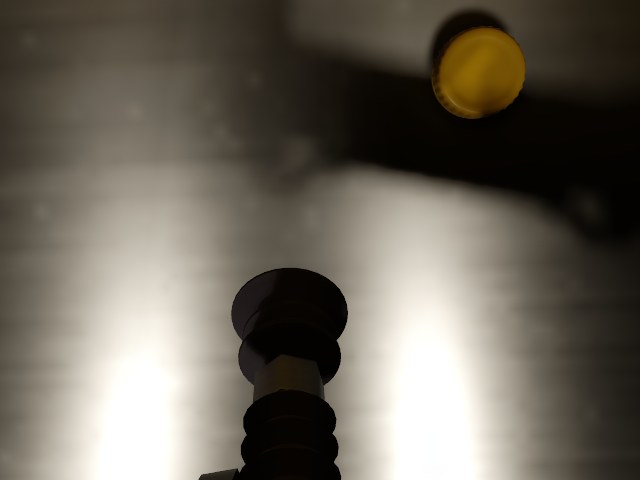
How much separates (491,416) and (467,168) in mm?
104

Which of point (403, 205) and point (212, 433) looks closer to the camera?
point (403, 205)

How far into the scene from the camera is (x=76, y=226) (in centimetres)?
22.9

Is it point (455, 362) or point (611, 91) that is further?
point (455, 362)

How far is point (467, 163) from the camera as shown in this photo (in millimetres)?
218

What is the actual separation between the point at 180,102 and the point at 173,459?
0.493 ft

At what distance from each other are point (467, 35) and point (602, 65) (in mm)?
54

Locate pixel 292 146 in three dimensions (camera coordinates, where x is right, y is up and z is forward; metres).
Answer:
(-0.010, 0.036, 0.220)

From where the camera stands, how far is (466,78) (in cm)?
20.0

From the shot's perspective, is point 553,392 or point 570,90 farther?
point 553,392

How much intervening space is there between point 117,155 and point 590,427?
221mm

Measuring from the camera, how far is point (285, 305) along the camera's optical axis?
11.2 centimetres

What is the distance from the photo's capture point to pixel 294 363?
104 mm

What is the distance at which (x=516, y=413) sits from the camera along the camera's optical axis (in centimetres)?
23.8

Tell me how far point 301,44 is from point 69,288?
134 mm

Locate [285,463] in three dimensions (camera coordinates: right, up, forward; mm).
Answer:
(-5, -33, 85)

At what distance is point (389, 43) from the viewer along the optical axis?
21.1 centimetres

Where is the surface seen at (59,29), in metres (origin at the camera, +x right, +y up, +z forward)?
(-0.097, 0.078, 0.214)

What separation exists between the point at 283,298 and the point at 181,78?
0.431 feet

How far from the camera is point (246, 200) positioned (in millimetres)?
224

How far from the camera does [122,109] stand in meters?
0.219
